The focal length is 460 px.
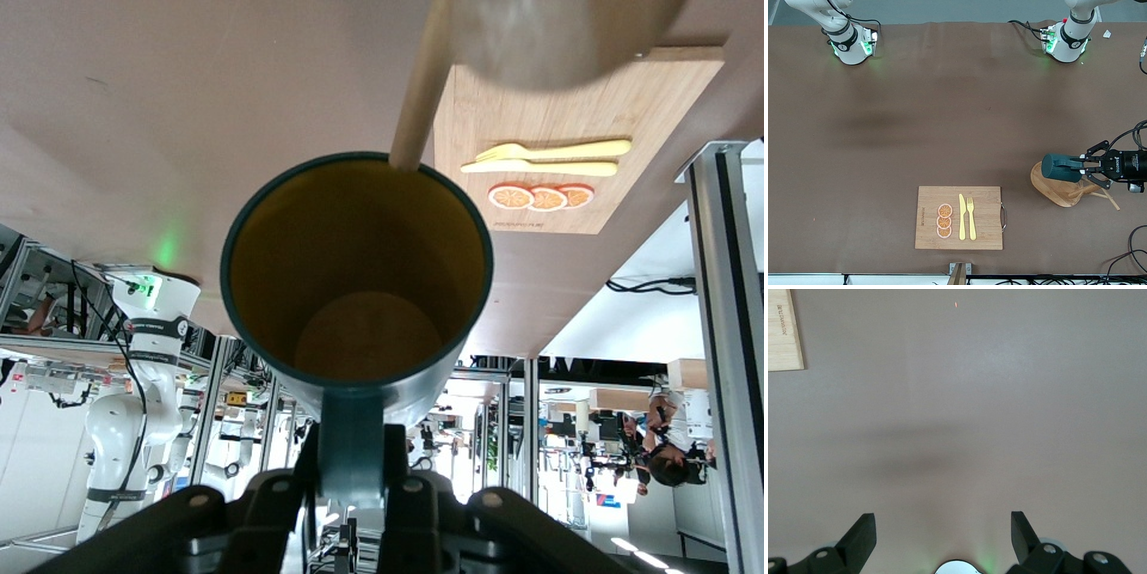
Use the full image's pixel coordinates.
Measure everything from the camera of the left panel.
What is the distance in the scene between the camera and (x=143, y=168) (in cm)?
64.8

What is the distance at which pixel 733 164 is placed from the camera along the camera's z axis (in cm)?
49.2

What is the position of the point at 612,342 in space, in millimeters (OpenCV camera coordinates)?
(673, 150, 1365)

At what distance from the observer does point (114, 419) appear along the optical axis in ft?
3.094

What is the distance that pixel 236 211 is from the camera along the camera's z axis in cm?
75.6

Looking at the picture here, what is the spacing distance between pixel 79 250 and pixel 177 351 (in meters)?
0.305

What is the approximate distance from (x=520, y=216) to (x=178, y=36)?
0.464 meters

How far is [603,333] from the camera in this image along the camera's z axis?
4.212 ft

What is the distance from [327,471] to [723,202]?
528 mm

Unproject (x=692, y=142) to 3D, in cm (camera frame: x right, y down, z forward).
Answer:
(32.8, -16.0, 49.2)

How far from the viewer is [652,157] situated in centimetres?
50.2

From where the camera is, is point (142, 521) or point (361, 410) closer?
point (142, 521)

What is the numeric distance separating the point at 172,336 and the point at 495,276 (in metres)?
0.753

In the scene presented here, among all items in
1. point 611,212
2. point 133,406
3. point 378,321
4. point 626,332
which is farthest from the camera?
point 626,332

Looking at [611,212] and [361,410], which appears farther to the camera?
[611,212]

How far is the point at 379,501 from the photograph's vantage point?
129 millimetres

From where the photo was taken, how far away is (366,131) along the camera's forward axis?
526 millimetres
